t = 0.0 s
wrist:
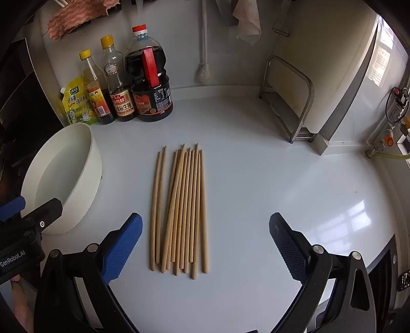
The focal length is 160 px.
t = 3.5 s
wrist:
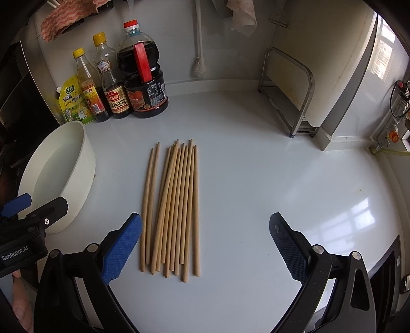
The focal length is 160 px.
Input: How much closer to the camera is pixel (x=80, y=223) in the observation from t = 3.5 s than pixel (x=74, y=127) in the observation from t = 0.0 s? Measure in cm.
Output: 7 centimeters
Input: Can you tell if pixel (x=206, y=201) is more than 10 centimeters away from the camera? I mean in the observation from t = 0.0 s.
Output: yes
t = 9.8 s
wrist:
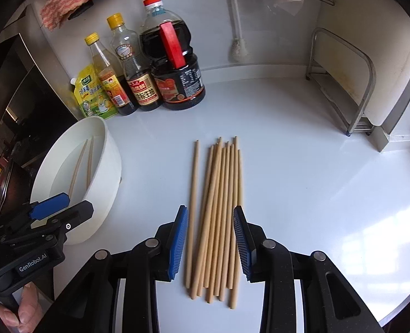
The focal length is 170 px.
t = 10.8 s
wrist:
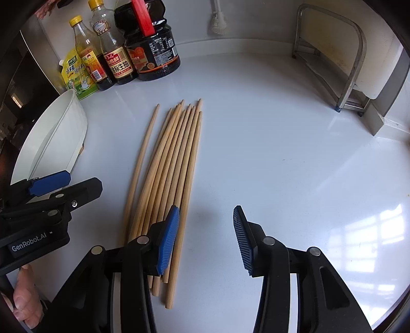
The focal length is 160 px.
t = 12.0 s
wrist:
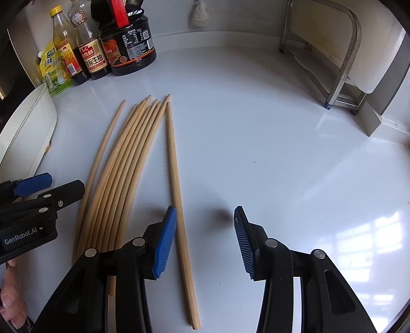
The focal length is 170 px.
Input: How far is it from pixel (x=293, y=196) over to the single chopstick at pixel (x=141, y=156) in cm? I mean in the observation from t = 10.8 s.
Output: 18 centimeters
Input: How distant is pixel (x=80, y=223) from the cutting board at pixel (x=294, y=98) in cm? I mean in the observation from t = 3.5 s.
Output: 52 centimeters
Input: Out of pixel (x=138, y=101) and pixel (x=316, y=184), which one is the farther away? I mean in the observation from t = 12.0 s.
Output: pixel (x=138, y=101)
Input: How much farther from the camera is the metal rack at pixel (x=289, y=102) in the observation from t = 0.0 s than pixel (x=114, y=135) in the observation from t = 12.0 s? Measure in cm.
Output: 14 centimeters
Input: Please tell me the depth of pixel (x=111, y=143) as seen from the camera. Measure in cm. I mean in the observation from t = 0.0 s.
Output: 35 centimeters
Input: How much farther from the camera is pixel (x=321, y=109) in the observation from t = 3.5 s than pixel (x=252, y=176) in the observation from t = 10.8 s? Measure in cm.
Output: 6 centimeters
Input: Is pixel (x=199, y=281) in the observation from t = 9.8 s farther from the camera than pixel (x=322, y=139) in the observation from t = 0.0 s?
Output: no
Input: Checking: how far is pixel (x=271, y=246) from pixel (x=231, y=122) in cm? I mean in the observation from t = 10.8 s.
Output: 16 centimeters
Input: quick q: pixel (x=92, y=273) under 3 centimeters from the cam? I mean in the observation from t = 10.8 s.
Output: no
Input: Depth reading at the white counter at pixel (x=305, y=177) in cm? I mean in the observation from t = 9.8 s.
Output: 23 centimeters
